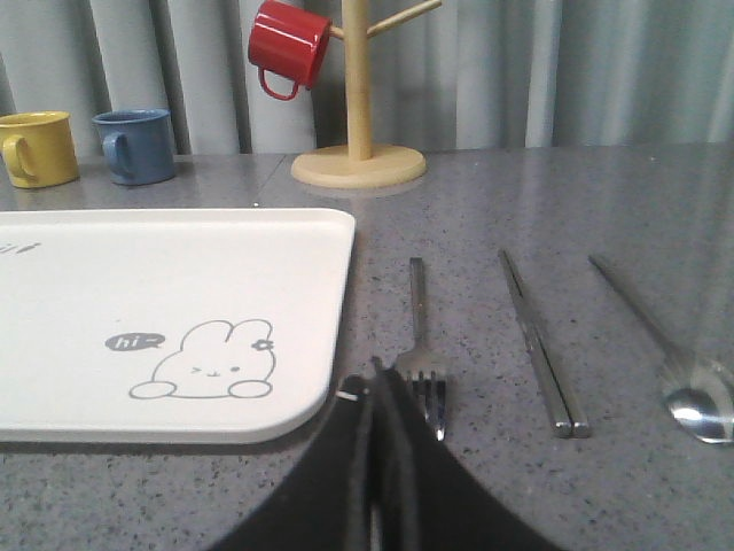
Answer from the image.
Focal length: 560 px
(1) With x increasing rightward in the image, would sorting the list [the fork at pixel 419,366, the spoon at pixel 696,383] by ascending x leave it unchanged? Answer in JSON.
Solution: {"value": "yes"}
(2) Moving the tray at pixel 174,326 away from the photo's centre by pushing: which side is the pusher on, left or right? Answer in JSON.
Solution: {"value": "right"}
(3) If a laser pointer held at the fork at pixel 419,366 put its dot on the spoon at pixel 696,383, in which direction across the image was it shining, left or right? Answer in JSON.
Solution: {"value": "right"}
